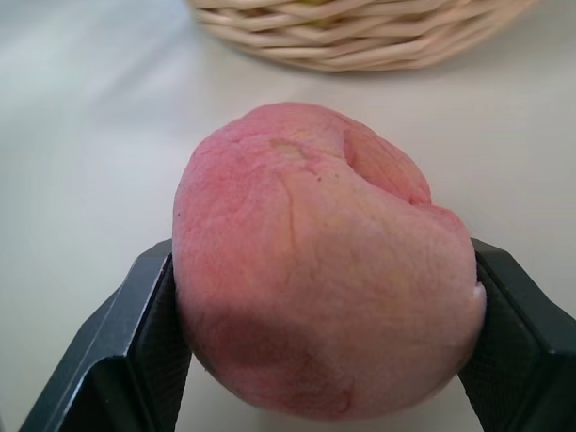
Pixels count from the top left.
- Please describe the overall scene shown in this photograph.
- A pinkish-red, rounded fruit resembling a peach is positioned between two dark gripper fingers in the foreground. Beneath it is a plain, pale surface, and part of a light-coloured woven basket is visible at the top of the image.
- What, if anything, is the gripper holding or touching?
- A pinkish-red, peach-like fruit
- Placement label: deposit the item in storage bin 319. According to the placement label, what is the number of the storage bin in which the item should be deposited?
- The item should be deposited in storage bin 319.
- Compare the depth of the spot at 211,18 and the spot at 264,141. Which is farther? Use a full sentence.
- Comparing the spot at 211,18 with the spot at 264,141, the object at greater depth is the spot at 211,18.
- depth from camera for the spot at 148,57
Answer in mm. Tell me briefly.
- The depth of the spot at 148,57 is 195 mm.
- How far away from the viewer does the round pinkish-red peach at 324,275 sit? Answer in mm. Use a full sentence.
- The camera is separated from the round pinkish-red peach at 324,275 by 57 mm.
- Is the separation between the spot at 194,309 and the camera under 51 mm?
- No.
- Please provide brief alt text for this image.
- Pinkish fruit between dark gripper fingers
